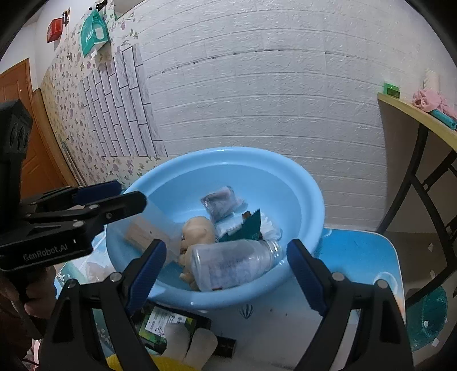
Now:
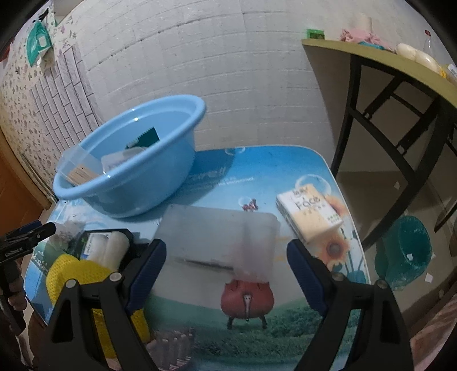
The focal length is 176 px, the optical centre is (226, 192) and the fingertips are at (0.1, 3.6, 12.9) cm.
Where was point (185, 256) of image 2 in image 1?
[283, 364]
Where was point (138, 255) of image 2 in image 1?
[226, 352]
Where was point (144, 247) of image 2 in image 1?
[232, 345]
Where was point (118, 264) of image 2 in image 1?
[204, 362]
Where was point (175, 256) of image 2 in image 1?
[273, 362]
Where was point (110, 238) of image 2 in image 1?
[196, 336]
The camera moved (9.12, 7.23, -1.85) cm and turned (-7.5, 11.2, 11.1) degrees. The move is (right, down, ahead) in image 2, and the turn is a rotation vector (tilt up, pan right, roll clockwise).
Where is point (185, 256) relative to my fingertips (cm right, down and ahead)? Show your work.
Same point in image 1: (283, 364)
Lens distortion: too large to triangulate
Depth by eye ≈ 13.9 cm
Right of the camera ≈ -3.5 cm
Down from the camera ≈ 5.4 cm
From the fingertips = (right, down, depth) − fingertips = (-3.5, 5.4, 13.9) − (0.1, 3.6, 12.9) = (-3.6, 1.8, 1.0) cm
Between the fingers? no
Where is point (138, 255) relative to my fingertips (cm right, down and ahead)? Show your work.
Same point in image 1: (226, 352)
Lens distortion: too large to triangulate
Depth by eye ≈ 15.3 cm
Right of the camera ≈ -8.8 cm
Down from the camera ≈ 6.4 cm
From the fingertips = (right, down, depth) − fingertips = (-8.8, 6.4, 15.3) − (0.1, 3.6, 12.9) = (-8.9, 2.8, 2.4) cm
Between the fingers? no
